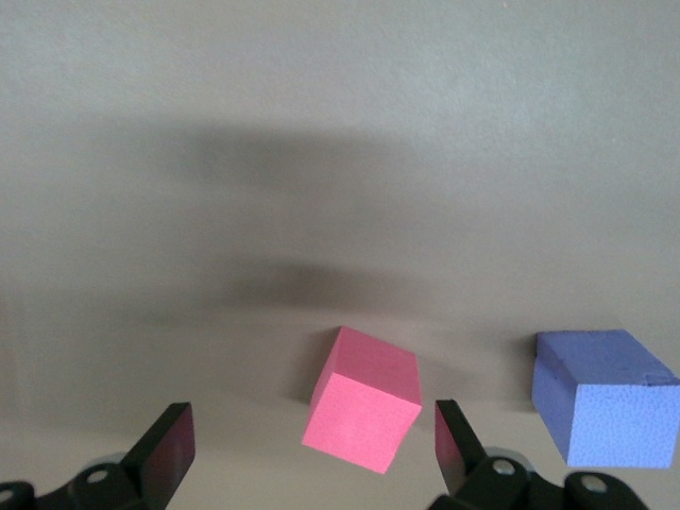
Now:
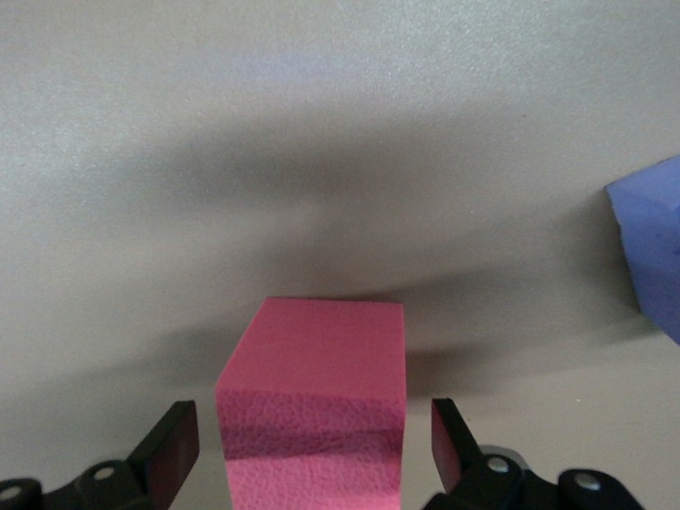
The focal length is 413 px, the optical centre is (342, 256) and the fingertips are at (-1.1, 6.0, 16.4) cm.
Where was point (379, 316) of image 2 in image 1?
[405, 358]
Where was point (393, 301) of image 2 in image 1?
[412, 351]
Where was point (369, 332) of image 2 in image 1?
[403, 365]
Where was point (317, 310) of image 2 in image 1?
[374, 344]
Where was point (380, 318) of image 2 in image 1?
[406, 359]
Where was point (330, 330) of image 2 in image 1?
[384, 358]
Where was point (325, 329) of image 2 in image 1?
[381, 356]
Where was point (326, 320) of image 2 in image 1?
[380, 351]
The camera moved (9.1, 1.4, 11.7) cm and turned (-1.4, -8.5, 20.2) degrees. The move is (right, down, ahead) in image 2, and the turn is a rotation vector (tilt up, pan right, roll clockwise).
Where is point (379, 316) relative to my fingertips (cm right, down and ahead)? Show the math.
Match in image 1: (405, 358)
Lens distortion: small
With the camera's turn undone = (405, 358) rotated by (1.4, 8.5, -20.2) degrees = (499, 312)
Disparity in x = 499 - 379 = 120 px
Pixels from centre = 499 - 342 = 157 px
Depth = (focal length * move right - pixels from centre * move ahead) / disparity = (413 * 9.1 - 157 * 11.7) / 120 = (3758.3 - 1836.9) / 120 = 1921.4 / 120 = 16.0 cm
Right of the camera = (x - centre x) * depth / focal length = (379 - 342) * 16.0 / 413 = 1.4 cm
Down from the camera = (y - centre y) * depth / focal length = (316 - 256) * 16.0 / 413 = 2.3 cm
From the fingertips = (right, down, depth) - fingertips = (1.4, 2.3, 16.0) - (-1.1, 6.0, 16.4) = (2.5, -3.7, -0.4) cm
Between the fingers? no
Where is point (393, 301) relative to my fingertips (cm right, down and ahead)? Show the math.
Match in image 1: (412, 351)
Lens distortion: small
With the camera's turn undone = (412, 351) rotated by (1.4, 8.5, -20.2) degrees = (504, 302)
Disparity in x = 504 - 393 = 111 px
Pixels from centre = 504 - 342 = 162 px
Depth = (focal length * move right - pixels from centre * move ahead) / disparity = (413 * 9.1 - 162 * 11.7) / 111 = (3758.3 - 1895.4) / 111 = 1862.9 / 111 = 16.8 cm
Right of the camera = (x - centre x) * depth / focal length = (393 - 342) * 16.8 / 413 = 2.1 cm
Down from the camera = (y - centre y) * depth / focal length = (301 - 256) * 16.8 / 413 = 1.8 cm
From the fingertips = (right, down, depth) - fingertips = (2.1, 1.8, 16.8) - (-1.1, 6.0, 16.4) = (3.2, -4.2, 0.4) cm
Between the fingers? no
